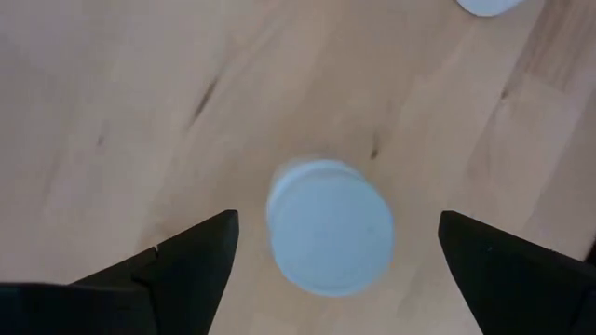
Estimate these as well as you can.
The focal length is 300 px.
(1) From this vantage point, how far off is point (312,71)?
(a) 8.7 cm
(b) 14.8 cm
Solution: b
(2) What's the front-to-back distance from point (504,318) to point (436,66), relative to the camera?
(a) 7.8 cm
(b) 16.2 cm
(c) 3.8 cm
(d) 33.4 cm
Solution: a
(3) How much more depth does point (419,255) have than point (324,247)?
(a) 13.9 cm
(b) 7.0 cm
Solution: b
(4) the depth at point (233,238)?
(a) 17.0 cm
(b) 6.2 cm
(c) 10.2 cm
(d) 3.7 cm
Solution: c
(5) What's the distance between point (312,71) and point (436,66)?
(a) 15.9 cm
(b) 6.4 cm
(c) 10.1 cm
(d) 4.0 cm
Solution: b
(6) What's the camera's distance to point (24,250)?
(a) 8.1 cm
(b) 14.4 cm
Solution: b
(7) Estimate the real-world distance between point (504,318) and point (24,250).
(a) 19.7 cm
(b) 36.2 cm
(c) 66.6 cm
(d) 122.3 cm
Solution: a
